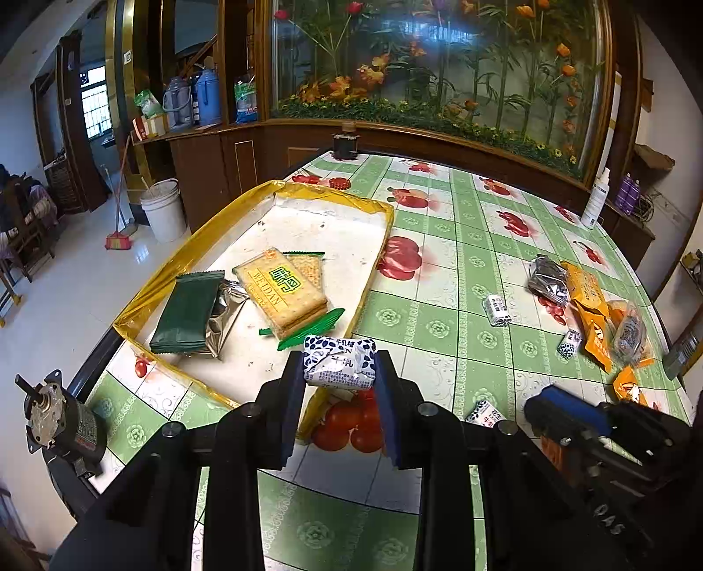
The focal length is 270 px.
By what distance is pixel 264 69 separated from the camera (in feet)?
3.38

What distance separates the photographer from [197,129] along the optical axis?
1205mm

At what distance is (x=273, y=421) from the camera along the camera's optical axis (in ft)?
0.24

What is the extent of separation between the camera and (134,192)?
167.4cm

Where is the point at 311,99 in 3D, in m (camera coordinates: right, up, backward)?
(-0.136, 0.973, -1.148)

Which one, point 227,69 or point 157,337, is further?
point 227,69

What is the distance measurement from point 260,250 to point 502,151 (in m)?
1.29

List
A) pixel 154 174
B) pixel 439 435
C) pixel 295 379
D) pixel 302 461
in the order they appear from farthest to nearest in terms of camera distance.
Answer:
pixel 154 174
pixel 302 461
pixel 295 379
pixel 439 435

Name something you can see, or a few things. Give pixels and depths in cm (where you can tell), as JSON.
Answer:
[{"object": "blue-and-white candy pack", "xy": [339, 361], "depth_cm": 11.6}, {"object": "motor", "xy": [66, 422]}, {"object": "dark green pack", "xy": [189, 312], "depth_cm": 19.4}, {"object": "yellow tray", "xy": [246, 207], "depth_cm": 33.2}, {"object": "biscuit pack", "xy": [281, 290], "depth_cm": 21.6}]

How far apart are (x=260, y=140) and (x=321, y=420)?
1.49 meters

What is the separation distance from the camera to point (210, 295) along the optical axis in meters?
0.21

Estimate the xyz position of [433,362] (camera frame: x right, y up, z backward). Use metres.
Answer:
(0.081, -0.063, -0.215)

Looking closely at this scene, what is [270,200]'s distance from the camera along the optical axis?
1.225ft

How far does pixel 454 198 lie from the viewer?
0.46 meters

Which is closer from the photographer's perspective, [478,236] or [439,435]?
[439,435]

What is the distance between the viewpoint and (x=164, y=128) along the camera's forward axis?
4.168ft

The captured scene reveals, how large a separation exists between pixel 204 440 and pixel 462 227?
1.380ft

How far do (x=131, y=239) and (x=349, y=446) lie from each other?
2.36 meters
